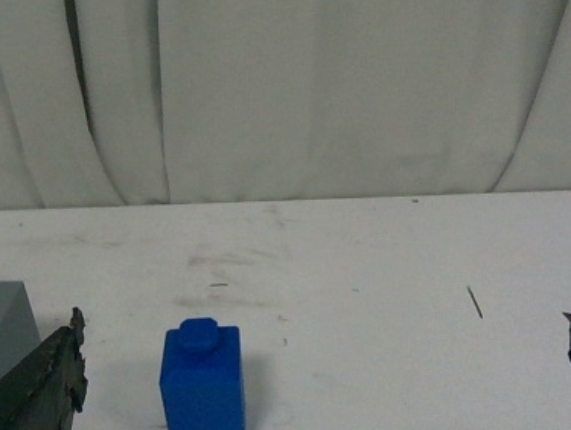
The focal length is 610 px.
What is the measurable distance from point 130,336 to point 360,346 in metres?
0.173

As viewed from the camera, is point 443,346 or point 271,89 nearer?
point 443,346

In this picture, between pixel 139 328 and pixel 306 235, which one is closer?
pixel 139 328

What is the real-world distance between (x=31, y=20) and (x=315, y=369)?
1.135 ft

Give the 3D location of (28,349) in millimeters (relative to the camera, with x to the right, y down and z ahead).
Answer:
(-170, 89, 395)

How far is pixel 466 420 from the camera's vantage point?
15.70 inches

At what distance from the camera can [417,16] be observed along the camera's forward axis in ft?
1.638

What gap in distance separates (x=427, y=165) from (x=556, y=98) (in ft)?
0.425

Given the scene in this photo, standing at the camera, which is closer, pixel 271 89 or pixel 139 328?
pixel 139 328

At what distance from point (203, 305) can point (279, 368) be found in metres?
0.091

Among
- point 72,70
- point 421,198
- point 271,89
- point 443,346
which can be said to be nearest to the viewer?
point 443,346

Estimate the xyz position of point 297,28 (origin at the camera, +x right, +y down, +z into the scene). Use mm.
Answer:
(10, -155, 499)

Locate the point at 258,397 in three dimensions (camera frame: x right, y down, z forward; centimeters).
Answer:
(-1.9, 12.3, 41.3)

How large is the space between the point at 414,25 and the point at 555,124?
175 mm

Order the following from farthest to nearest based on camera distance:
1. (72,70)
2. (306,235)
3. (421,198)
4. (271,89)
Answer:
1. (421,198)
2. (306,235)
3. (271,89)
4. (72,70)

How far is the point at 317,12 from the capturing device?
1.616 feet

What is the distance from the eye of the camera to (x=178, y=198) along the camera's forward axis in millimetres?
611

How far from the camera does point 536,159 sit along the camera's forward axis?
60.5 cm

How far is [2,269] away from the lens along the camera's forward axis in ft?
1.732

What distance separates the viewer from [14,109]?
518mm

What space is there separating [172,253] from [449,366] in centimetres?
25.5

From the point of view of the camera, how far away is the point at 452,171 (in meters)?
0.612

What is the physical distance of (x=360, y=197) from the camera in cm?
62.9
